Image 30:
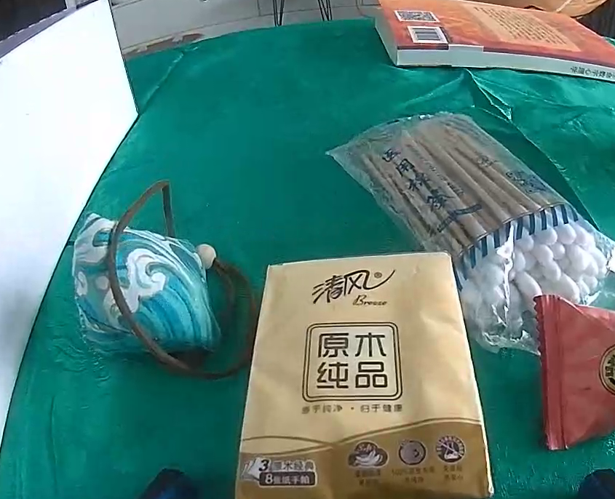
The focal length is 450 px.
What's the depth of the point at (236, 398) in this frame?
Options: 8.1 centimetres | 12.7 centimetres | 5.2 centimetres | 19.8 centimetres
12.7 centimetres
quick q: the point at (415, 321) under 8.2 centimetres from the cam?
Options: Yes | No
No
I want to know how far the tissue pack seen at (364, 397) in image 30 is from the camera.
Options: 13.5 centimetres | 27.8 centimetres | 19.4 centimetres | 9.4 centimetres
9.4 centimetres
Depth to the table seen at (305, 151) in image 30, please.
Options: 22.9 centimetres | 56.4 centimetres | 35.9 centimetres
22.9 centimetres
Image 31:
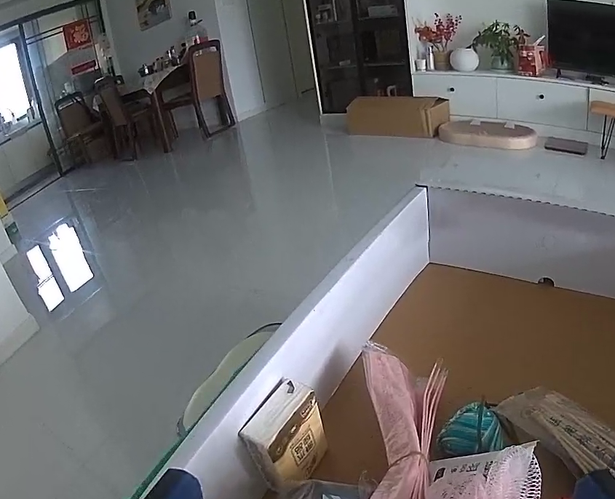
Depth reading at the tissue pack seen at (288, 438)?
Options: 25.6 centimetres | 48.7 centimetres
25.6 centimetres
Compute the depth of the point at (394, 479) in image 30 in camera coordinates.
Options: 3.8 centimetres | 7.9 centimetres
7.9 centimetres
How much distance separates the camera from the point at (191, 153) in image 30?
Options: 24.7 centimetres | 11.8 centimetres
24.7 centimetres
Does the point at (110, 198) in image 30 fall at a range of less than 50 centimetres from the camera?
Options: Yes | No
Yes
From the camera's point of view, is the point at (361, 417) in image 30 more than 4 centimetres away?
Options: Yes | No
Yes
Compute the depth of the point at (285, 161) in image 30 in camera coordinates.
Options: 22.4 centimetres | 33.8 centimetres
22.4 centimetres
